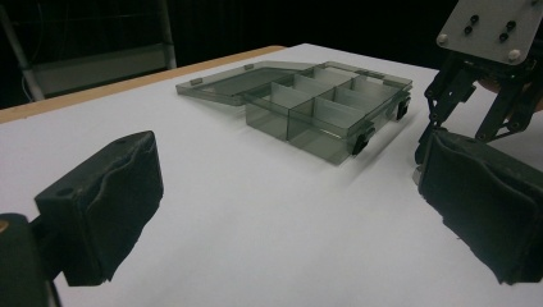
Query: Let me know the depth of the spot at pixel [370, 62]. (Unit: mm) Answer in a sentence.
Result: The distance between the lens and the spot at pixel [370, 62] is 601 mm.
Query: Is the spot at pixel [415, 151] or the spot at pixel [511, 47] the nearer one? Answer in a sentence.
Result: Out of the spot at pixel [415, 151] and the spot at pixel [511, 47], closest to the camera is the spot at pixel [511, 47].
Query: Please tell me the depth of the spot at pixel [4, 85] as seen from the camera. (Unit: mm) Answer in a sentence.
Result: The spot at pixel [4, 85] has a depth from the camera of 1301 mm.
Query: What distance is the spot at pixel [407, 70] from the camera at, in mm? Answer in a sentence.
Result: In this image, the depth of the spot at pixel [407, 70] is roughly 559 mm.
Query: What's the distance from my viewpoint to the spot at pixel [473, 218], in mm? Answer in a sentence.
Result: The camera's distance to the spot at pixel [473, 218] comes out to 71 mm.
Query: Tell me how far into the scene the spot at pixel [347, 256] sits, measured from the camera. (Unit: mm) Answer in a sentence.
Result: The picture puts the spot at pixel [347, 256] at a depth of 187 mm.
